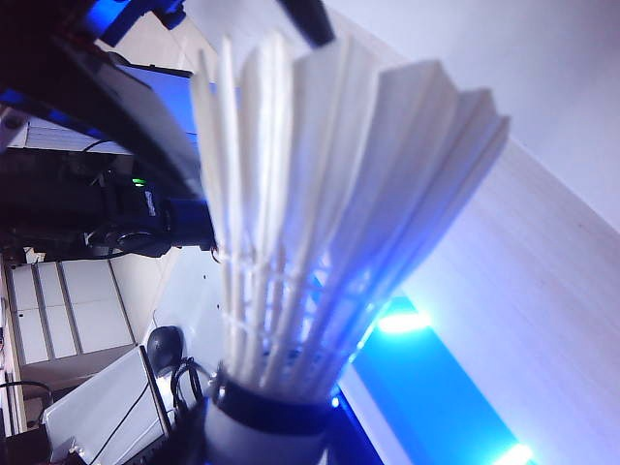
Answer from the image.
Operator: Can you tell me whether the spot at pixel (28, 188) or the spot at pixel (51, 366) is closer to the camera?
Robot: the spot at pixel (28, 188)
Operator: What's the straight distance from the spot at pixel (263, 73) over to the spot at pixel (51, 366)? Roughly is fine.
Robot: 4239 mm
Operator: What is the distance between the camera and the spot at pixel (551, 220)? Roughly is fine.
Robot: 266 mm
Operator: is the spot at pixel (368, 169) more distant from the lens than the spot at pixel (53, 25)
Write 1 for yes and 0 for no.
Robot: 0
